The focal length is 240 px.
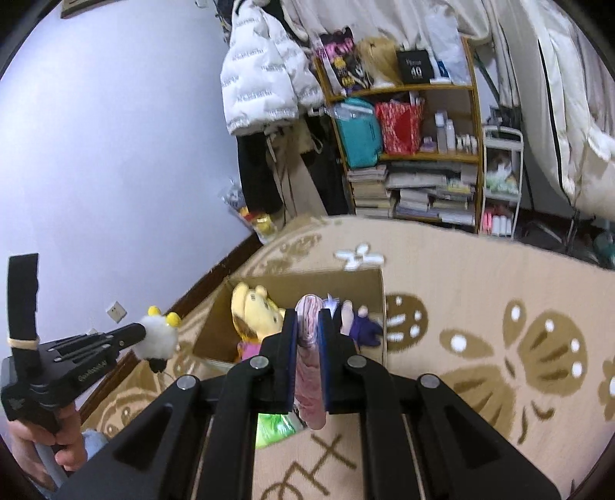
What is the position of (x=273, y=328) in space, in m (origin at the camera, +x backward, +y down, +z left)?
(-0.336, 0.108, 0.049)

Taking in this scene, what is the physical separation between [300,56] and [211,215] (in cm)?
94.7

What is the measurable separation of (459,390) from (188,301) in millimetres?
1306

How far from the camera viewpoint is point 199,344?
0.289 m

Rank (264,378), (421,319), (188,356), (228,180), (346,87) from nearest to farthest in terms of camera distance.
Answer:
(264,378) < (421,319) < (188,356) < (346,87) < (228,180)

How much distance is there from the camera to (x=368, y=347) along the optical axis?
1.061 ft

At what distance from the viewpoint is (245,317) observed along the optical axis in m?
0.330

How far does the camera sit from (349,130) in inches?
37.04

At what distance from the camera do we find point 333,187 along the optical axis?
127.8 centimetres

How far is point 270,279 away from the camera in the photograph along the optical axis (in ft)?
1.140

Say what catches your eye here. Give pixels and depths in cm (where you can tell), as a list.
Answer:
- pink plastic-wrapped soft pack [309,369]: 11.7 cm
- box [379,285]
- green tissue pack [275,427]: 23.4 cm

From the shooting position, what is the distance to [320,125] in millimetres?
1164

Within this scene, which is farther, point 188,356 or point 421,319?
point 188,356

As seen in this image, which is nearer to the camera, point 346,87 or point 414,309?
point 414,309

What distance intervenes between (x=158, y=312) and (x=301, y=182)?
1.071 metres

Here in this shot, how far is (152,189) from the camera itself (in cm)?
94.8

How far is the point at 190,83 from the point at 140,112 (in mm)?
333

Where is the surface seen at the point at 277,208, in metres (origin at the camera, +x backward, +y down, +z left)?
(-1.237, -0.247, 0.158)
